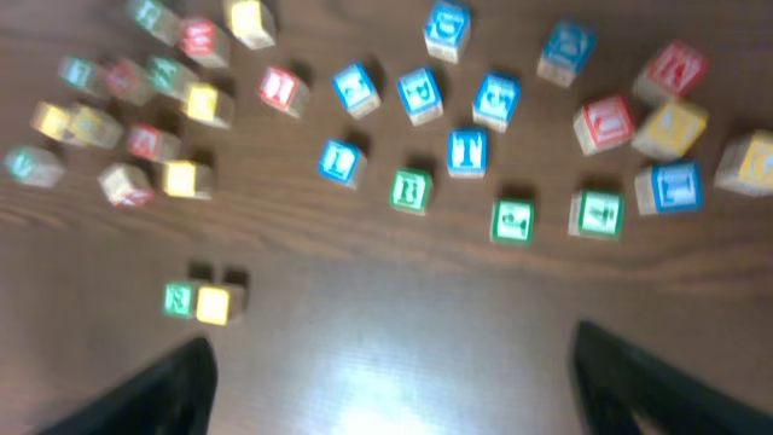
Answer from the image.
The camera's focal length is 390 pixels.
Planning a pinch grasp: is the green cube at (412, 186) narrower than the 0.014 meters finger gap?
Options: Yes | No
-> No
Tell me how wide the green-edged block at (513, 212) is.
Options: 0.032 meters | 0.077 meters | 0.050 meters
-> 0.032 meters
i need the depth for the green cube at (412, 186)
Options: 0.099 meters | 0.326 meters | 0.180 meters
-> 0.326 meters
